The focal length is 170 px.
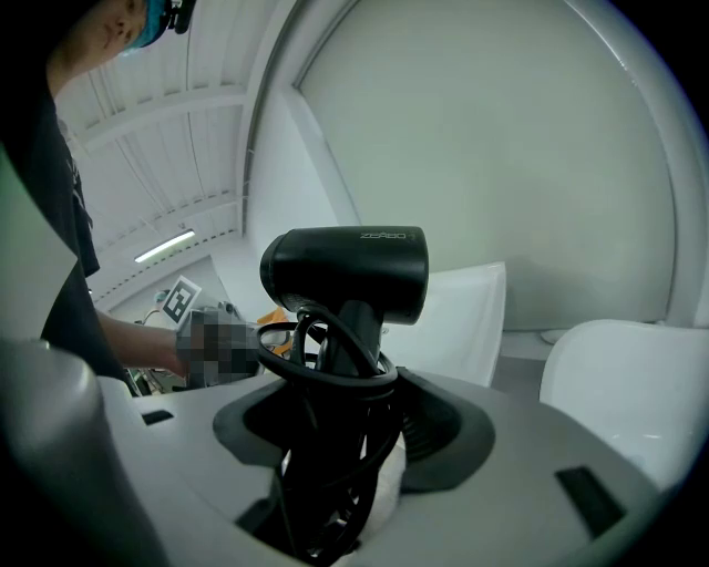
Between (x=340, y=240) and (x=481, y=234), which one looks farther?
(x=481, y=234)

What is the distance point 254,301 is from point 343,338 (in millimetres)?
4345

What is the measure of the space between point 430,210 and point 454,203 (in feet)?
0.388

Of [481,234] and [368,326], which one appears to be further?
[481,234]

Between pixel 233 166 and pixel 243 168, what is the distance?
285mm

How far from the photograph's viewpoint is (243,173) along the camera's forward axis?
5.688ft

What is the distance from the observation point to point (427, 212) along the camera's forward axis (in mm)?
712

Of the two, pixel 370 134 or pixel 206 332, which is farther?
pixel 370 134

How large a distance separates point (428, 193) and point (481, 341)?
65.3cm

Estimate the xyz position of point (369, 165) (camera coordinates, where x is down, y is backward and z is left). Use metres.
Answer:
(-0.647, -0.807, -0.082)

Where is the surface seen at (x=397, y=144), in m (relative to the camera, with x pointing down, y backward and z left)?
(-0.659, -0.647, -0.202)

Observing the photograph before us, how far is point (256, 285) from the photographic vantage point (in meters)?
3.720

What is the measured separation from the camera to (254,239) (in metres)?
2.970

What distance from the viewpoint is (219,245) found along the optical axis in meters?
3.322

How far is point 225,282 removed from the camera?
3.377m

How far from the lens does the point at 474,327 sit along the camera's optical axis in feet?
1.145

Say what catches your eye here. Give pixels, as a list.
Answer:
- black cord (327,356)

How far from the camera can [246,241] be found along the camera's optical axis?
3.623 m
